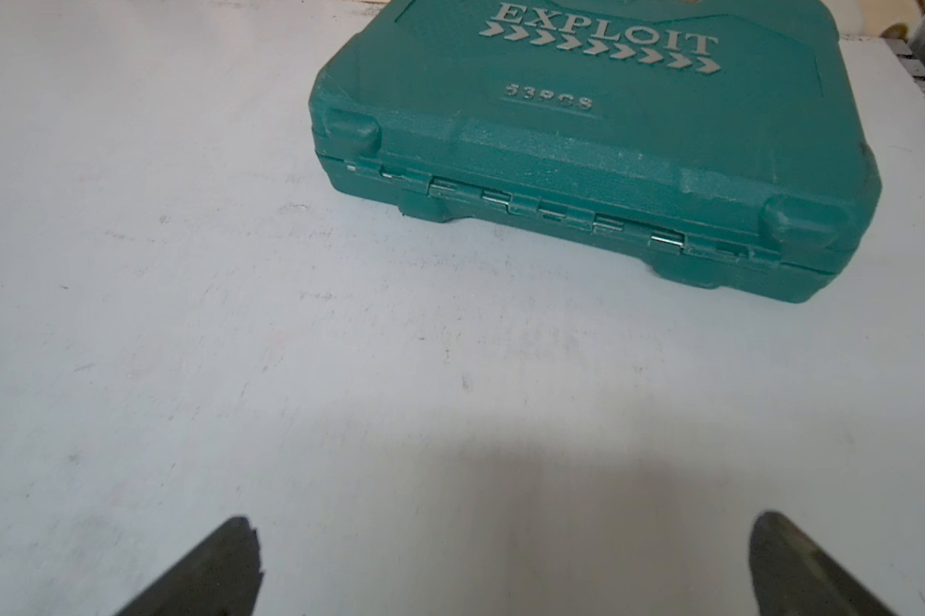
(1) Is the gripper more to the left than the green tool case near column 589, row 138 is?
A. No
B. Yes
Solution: B
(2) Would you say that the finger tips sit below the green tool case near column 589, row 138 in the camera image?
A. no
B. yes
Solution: B
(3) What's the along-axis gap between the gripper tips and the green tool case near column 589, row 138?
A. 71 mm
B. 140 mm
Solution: B
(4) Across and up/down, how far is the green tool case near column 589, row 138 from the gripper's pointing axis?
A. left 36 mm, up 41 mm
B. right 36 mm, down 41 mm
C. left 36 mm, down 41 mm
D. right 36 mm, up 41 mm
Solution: D
